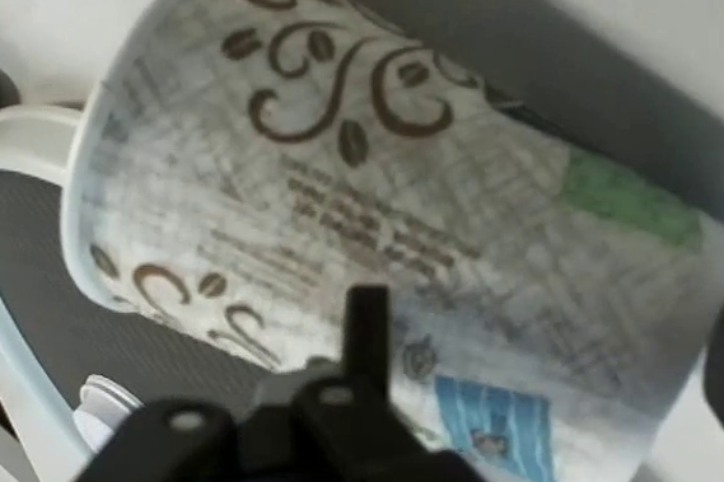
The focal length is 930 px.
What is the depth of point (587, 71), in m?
0.187
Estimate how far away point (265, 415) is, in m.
0.127
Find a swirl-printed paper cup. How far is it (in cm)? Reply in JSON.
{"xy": [302, 160], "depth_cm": 15.7}
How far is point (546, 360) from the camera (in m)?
0.151
